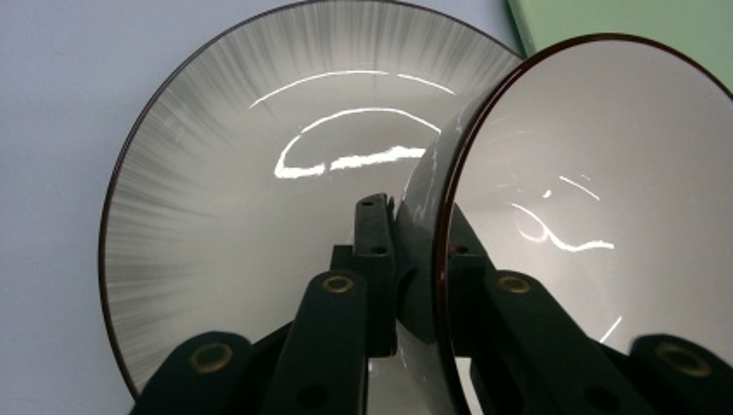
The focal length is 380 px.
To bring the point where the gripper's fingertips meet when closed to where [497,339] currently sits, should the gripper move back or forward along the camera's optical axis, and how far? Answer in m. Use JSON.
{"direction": "back", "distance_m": 0.049}

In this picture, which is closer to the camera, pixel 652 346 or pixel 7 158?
pixel 652 346

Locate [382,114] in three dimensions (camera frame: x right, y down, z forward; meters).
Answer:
(0.007, -0.041, 0.164)

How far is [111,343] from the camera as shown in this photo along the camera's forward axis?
11.4cm

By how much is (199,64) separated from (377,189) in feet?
0.26

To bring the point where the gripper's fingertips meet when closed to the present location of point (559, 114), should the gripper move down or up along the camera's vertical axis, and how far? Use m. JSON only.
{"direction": "up", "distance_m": 0.036}

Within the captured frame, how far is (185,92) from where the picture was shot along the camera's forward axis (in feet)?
0.42

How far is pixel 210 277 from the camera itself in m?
0.14

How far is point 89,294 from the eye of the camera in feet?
0.42

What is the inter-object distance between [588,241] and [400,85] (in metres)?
0.10

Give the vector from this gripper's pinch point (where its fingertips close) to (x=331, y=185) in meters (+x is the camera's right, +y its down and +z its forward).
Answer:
(-0.024, -0.016, 0.041)

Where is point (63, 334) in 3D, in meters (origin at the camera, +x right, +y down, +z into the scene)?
(-0.102, 0.042, 0.125)

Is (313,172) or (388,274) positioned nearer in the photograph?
(388,274)

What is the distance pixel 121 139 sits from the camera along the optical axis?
141 millimetres

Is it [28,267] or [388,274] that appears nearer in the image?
[388,274]

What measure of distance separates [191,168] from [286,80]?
0.05 meters

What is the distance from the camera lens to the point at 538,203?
5.73 inches

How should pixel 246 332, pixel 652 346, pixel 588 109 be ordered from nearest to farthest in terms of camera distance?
pixel 652 346 → pixel 588 109 → pixel 246 332

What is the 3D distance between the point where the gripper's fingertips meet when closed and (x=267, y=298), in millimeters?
60

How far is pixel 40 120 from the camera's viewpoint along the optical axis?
136 mm

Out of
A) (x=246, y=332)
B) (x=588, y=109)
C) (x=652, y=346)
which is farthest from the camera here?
(x=246, y=332)

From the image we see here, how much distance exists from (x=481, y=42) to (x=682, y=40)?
16.2 cm

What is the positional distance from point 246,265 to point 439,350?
0.305 ft

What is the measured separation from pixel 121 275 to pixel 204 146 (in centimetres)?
5.2

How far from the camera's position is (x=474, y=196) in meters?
0.15

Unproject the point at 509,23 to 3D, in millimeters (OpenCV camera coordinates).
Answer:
(75, -98, 198)

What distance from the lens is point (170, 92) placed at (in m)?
0.12
